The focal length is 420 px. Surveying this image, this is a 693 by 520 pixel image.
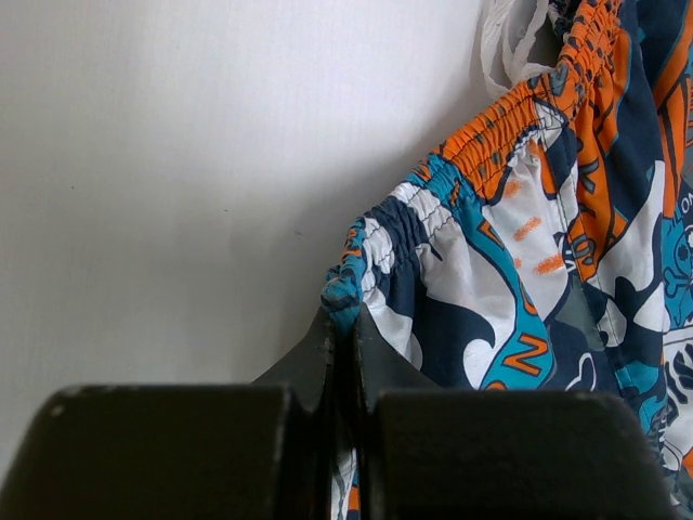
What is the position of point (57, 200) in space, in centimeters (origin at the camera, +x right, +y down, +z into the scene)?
(-8.6, -1.9, 12.7)

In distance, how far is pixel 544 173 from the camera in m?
0.210

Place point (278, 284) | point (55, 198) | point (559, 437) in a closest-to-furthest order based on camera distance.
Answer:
1. point (559, 437)
2. point (55, 198)
3. point (278, 284)

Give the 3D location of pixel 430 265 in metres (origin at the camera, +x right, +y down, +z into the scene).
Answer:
(0.033, 0.001, 0.176)

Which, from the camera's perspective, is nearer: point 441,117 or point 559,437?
point 559,437

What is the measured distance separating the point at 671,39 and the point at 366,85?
0.205m

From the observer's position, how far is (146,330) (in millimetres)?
138

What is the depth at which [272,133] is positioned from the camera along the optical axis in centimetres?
15.9

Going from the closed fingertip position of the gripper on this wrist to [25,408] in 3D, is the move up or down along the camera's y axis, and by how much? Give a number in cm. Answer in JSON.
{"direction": "down", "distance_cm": 2.4}

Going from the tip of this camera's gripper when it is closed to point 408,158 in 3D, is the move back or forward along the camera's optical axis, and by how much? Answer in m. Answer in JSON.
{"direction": "forward", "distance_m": 0.042}

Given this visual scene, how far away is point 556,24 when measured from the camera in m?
0.230

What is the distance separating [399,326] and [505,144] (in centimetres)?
9.9

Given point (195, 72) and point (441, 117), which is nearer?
point (195, 72)

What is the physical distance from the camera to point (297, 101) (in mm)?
163

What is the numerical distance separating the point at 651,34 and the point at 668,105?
0.141 feet

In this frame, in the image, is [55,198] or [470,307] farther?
[470,307]

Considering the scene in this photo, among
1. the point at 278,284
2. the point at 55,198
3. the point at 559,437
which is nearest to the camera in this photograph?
the point at 559,437

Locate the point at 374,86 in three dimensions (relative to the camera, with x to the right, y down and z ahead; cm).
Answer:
(1.1, -7.5, 18.1)

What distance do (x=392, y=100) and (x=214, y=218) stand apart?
0.093m

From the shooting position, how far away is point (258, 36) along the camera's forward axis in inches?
6.08

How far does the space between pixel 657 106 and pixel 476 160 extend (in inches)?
6.04

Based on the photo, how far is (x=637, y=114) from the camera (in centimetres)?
23.3

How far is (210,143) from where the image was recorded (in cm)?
14.7

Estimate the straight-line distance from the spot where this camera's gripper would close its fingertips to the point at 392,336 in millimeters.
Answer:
26

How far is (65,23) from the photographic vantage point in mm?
127

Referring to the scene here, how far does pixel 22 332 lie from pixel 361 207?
0.122 metres

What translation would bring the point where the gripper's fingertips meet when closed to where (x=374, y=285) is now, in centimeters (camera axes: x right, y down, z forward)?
(1.1, -1.0, 0.5)
